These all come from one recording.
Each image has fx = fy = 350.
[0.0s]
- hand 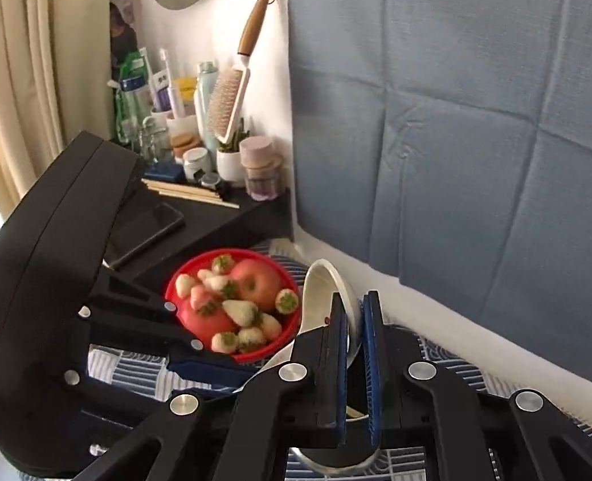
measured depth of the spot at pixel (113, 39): 81 cm
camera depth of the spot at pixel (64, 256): 7 cm
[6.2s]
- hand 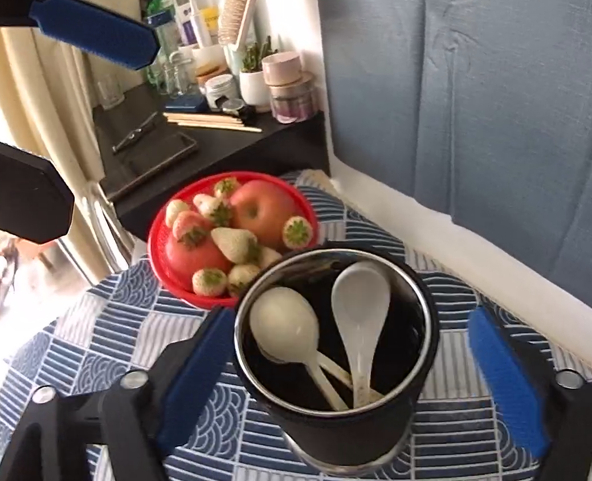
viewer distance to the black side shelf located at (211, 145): 51 cm
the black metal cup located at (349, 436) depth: 15 cm
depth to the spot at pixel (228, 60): 60 cm
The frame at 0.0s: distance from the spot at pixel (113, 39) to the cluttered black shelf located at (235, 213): 72 cm
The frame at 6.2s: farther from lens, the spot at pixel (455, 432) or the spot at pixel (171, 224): the spot at pixel (171, 224)
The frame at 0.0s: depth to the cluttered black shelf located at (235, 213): 60 cm
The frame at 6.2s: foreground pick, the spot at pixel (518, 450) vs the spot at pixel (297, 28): the spot at pixel (518, 450)
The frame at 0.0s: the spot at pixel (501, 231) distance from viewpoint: 36 cm
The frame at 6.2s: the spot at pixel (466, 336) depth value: 30 cm
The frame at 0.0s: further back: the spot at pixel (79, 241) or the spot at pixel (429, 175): the spot at pixel (429, 175)
